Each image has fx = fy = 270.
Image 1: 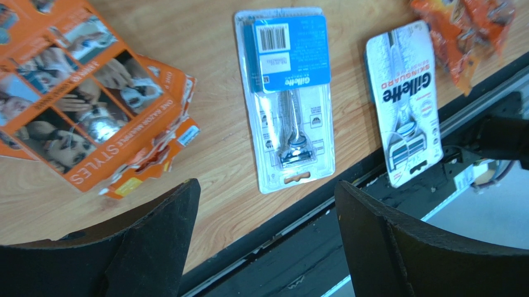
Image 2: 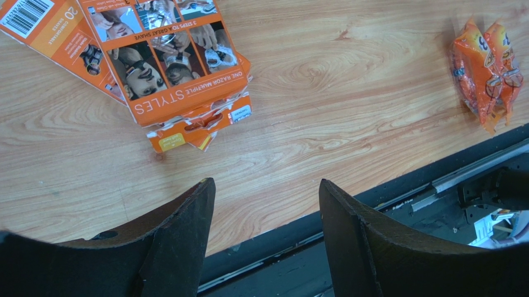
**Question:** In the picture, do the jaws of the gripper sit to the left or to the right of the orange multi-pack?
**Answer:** left

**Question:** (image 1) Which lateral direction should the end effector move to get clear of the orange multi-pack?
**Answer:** right

